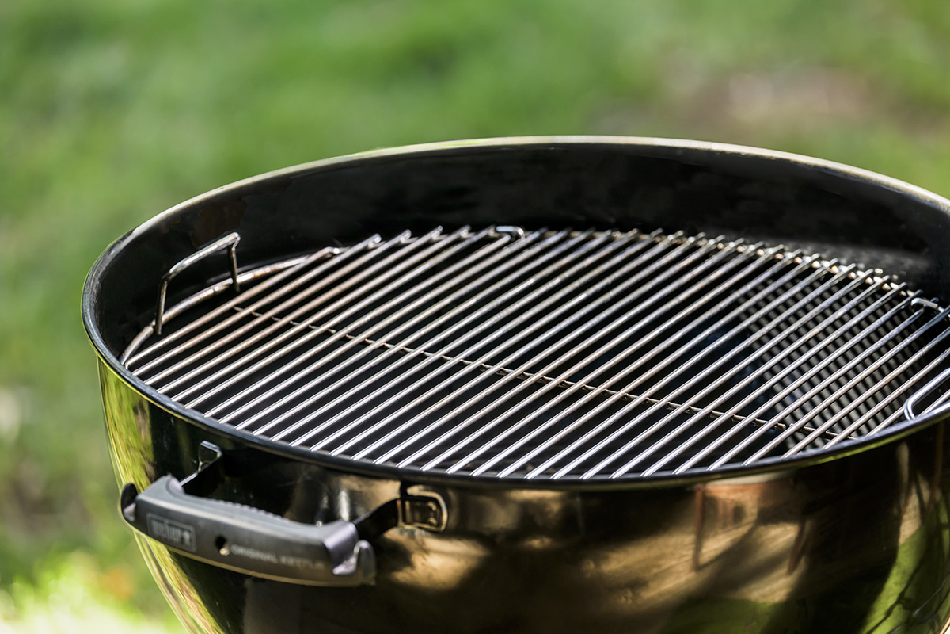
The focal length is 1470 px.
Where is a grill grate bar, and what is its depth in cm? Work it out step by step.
Position in the image: (541, 378)
Opposite edges: (237, 307), (836, 435)
Size in the image = √((836 - 237)² + (435 - 307)²) = 613 px
Actual size ≈ 33.5 cm
Distance = focal length · actual size / size in the image = 1470 · 33.5 / 613 = 80.3 cm
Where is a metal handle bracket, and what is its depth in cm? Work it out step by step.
Position in the image: (191, 261)
Opposite edges: (155, 314), (239, 236)
Size in the image = √((239 - 155)² + (314 - 236)²) = 115 px
Actual size ≈ 6.6 cm
Distance = focal length · actual size / size in the image = 1470 · 6.6 / 115 = 84.4 cm
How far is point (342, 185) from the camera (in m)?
0.909
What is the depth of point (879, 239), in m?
0.873
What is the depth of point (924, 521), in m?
0.655
